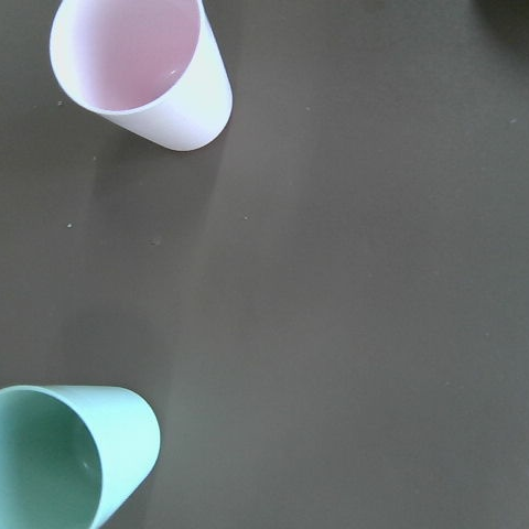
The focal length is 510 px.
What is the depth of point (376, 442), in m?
0.265
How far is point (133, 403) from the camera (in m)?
0.278
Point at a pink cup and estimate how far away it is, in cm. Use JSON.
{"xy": [146, 73], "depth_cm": 30.0}
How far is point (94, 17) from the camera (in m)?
0.251
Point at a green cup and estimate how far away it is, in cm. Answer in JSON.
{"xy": [46, 457], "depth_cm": 27.3}
